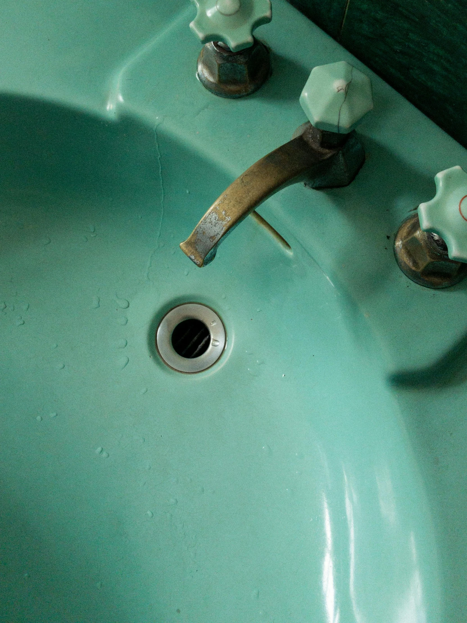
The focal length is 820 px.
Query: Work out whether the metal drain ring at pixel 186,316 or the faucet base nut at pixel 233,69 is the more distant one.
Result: The metal drain ring, by depth.
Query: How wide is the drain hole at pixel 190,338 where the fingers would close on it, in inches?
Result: Maybe 1.4 inches.
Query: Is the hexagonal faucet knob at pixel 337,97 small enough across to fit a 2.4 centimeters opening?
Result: No
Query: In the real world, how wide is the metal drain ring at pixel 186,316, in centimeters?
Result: 6.1 centimeters or so.
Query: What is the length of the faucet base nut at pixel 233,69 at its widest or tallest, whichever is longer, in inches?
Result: 2.1 inches, roughly.
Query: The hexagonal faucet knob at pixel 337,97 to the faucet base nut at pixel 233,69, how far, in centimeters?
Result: It comes to 10.9 centimeters.
